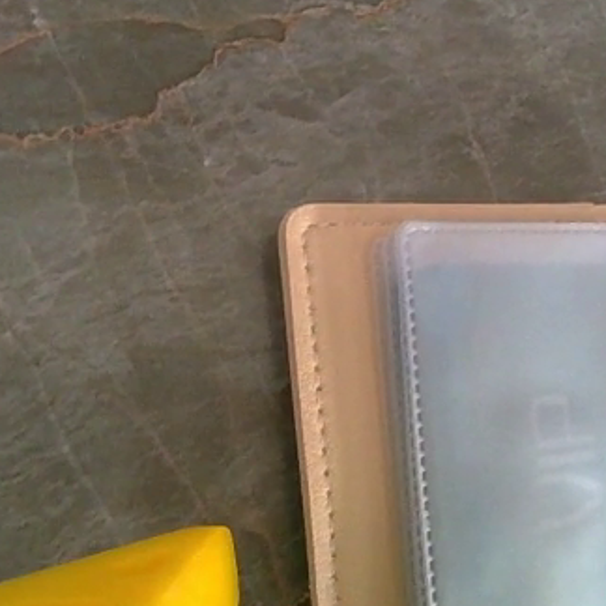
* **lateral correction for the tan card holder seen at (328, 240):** left
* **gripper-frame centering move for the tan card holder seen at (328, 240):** 1.5 cm to the left, 2.8 cm up
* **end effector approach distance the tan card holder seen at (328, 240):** 3.8 cm
